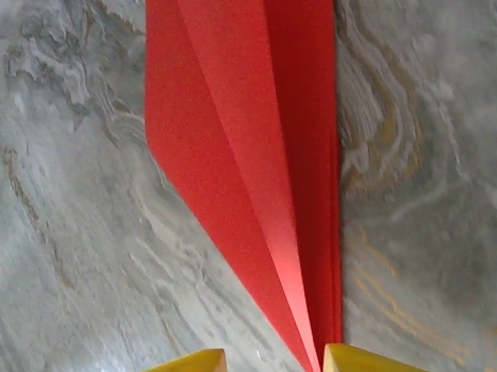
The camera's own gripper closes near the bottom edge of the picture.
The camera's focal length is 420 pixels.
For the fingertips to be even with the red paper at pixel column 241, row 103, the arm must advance 8.4 cm.
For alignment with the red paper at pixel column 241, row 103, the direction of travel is left.
